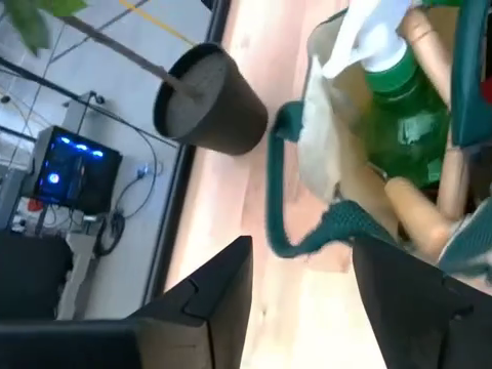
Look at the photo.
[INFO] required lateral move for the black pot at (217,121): left
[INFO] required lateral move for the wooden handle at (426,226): right
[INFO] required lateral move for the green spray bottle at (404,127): right
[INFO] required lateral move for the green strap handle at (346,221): right
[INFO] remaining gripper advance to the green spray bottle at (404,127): 0.117 m
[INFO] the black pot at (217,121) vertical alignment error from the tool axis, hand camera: up: 0.002 m
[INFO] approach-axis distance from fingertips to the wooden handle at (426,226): 0.054 m
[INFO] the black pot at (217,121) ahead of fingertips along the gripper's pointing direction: 0.256 m
